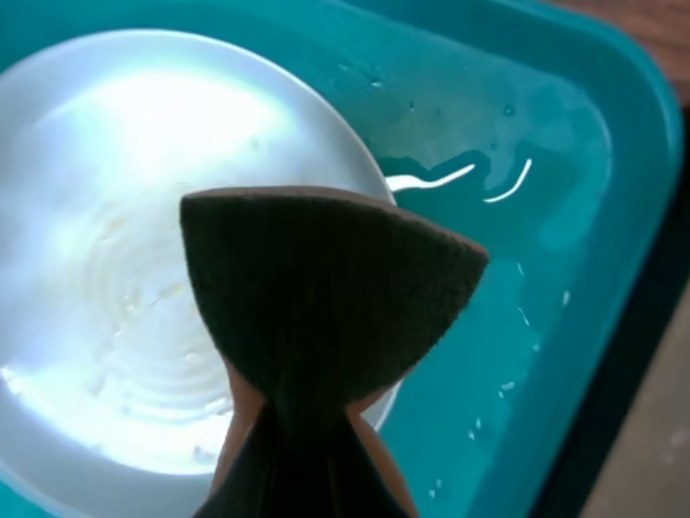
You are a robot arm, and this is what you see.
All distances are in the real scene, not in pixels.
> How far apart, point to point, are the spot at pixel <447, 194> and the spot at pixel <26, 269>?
17.0 cm
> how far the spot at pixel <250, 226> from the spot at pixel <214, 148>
10.4 cm
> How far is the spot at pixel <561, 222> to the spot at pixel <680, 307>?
5.7 cm
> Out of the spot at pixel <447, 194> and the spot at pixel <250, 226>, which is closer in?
the spot at pixel <250, 226>
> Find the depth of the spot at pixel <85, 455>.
19.0 cm
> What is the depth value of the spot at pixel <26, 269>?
17.7 cm
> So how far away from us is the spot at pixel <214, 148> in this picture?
17.4 cm
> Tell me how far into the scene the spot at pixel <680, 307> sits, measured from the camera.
18.9 cm
